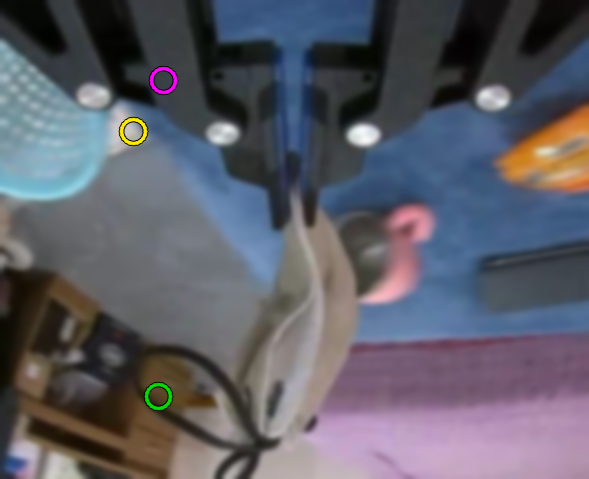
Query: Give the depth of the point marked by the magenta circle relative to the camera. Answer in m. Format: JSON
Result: {"result_m": 0.067}
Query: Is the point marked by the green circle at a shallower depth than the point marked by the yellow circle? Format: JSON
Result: {"result": false}
